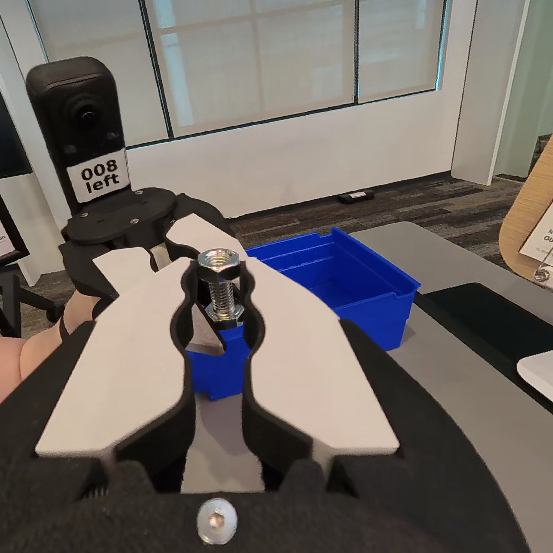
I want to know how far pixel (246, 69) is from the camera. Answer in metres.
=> 2.640 m, roughly.
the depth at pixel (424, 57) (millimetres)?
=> 3027 mm or so.
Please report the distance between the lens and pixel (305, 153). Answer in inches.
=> Pixel (305, 153) sits about 118.4 in away.
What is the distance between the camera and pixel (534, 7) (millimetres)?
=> Depth: 2812 mm.
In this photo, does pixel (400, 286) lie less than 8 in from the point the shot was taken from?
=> No.
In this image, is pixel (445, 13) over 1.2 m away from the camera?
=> Yes.
